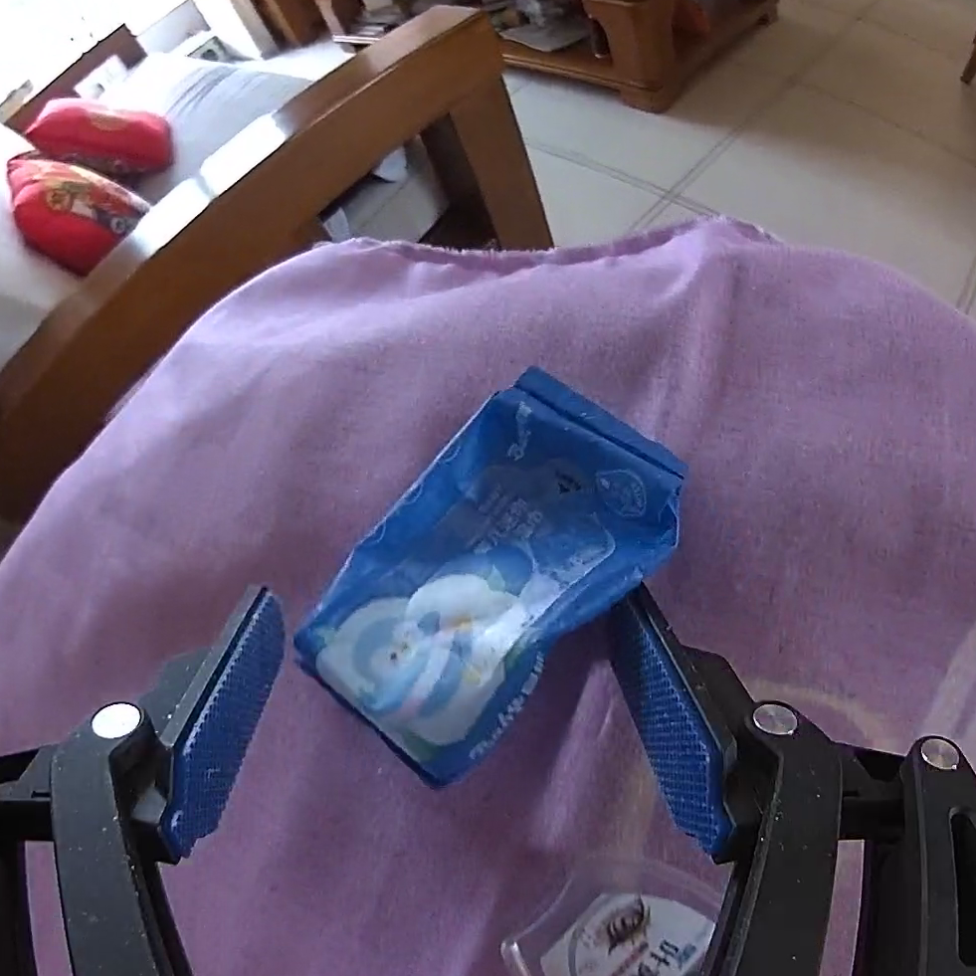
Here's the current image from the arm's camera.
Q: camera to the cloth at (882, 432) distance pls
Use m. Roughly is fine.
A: The camera is 0.11 m from the cloth at (882, 432).
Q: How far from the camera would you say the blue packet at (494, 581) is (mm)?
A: Approximately 115 mm.
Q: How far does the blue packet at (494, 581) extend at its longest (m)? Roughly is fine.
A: It comes to about 0.08 m.
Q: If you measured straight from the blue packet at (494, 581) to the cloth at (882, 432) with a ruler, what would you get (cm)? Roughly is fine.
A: Best guess: 9 cm.
